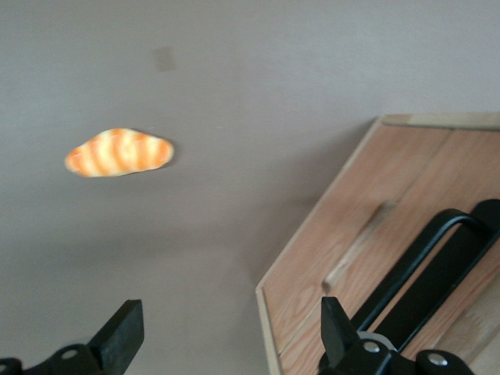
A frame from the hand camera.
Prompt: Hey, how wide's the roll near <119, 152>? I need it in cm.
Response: roughly 6.3 cm

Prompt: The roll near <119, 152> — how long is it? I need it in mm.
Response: roughly 138 mm

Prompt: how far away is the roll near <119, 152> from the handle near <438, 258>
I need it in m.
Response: roughly 0.369 m

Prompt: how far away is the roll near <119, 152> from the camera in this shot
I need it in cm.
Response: roughly 39.3 cm

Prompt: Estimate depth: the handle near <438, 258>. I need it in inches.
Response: roughly 8.9 in

